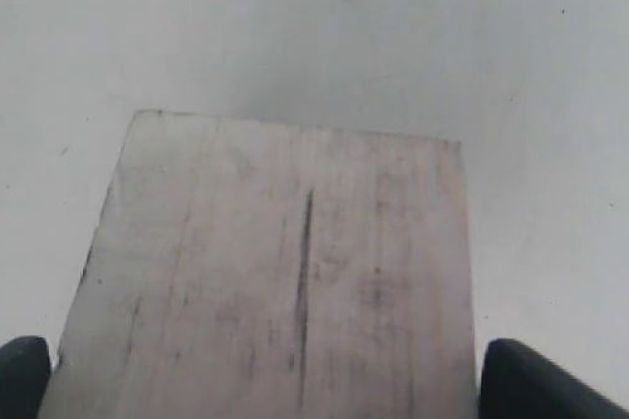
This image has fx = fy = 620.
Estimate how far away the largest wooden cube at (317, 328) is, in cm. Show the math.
Real span: about 7.6 cm
Opposite edges: (74, 304), (473, 345)
Span in the image = sqrt((473 - 74)^2 + (345 - 304)^2) = 401 px
Distance from the camera = focal length * real span / span in the image = 620 * 7.6 / 401 = 11.8 cm
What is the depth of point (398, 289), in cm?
12.2
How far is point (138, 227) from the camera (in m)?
0.13
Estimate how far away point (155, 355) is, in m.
0.12
